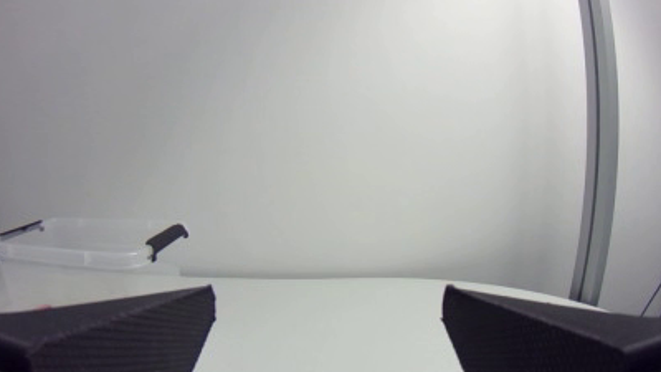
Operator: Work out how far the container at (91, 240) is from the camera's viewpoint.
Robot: around 20.8 in
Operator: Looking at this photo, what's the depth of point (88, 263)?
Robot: around 14.0 in
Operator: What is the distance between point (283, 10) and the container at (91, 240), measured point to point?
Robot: around 23.4 in
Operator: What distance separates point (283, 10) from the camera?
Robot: around 29.5 in
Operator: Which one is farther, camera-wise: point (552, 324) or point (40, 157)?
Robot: point (40, 157)
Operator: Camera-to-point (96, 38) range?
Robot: around 28.7 in
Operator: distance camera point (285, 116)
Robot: around 30.6 in
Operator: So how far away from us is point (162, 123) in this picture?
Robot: around 30.2 in
